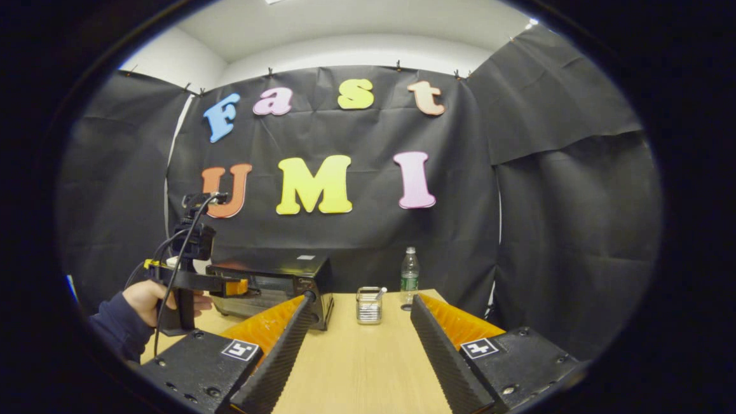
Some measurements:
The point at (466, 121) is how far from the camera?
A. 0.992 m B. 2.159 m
A. 0.992 m

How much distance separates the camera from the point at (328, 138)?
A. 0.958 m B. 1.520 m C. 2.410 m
A. 0.958 m

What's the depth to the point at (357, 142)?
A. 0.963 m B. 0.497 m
A. 0.963 m

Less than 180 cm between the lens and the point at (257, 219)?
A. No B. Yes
B. Yes

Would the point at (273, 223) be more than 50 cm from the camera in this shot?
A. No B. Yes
B. Yes

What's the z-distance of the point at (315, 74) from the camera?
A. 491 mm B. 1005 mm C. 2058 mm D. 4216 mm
B. 1005 mm

